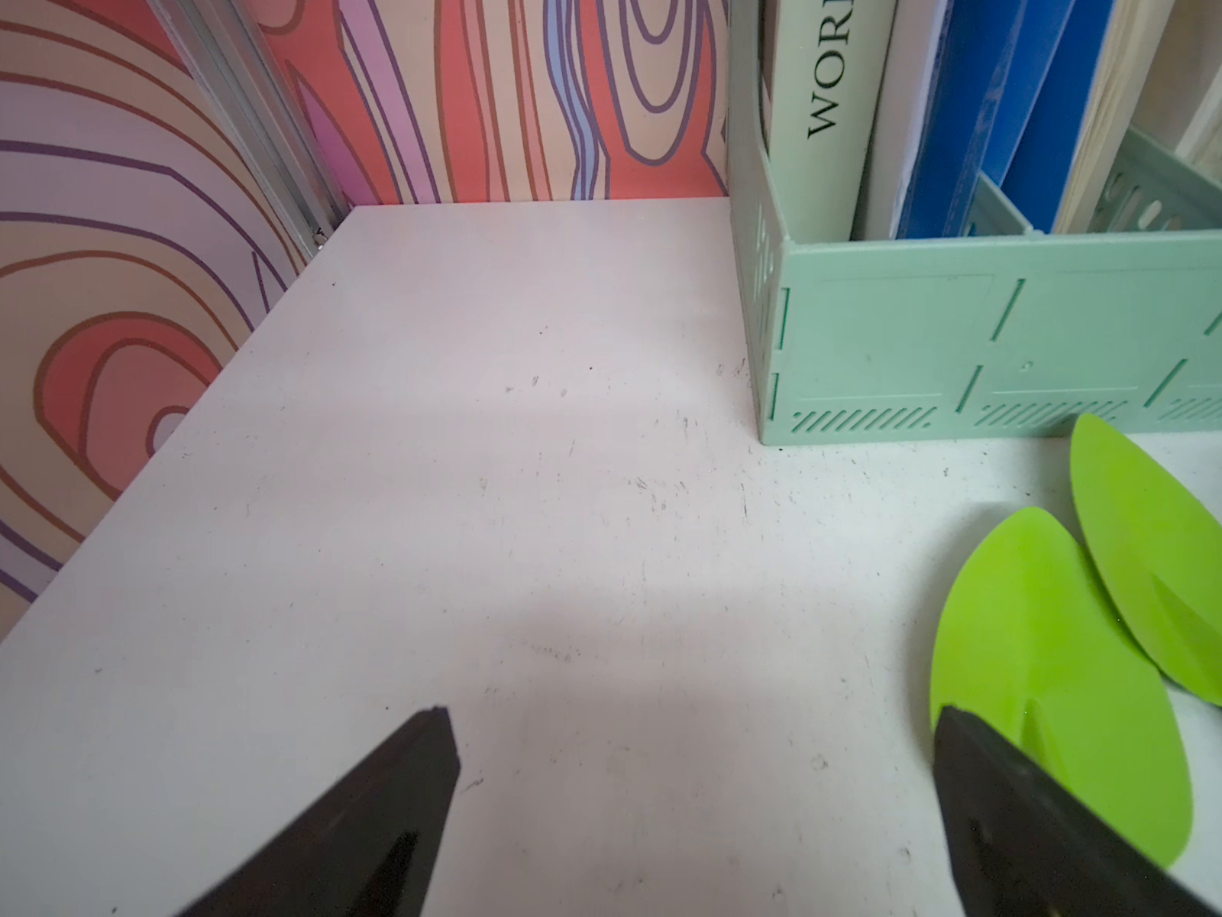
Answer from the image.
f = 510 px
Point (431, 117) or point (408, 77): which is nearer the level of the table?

point (431, 117)

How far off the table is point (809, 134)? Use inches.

roughly 3.5 inches

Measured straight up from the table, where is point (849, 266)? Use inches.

roughly 3.3 inches

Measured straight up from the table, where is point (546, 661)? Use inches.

roughly 0.0 inches

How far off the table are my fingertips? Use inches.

roughly 2.8 inches

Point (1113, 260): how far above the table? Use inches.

roughly 3.2 inches

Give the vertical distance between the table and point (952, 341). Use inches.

roughly 2.1 inches

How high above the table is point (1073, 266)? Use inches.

roughly 3.2 inches

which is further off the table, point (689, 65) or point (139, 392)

point (689, 65)

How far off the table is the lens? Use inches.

roughly 6.9 inches

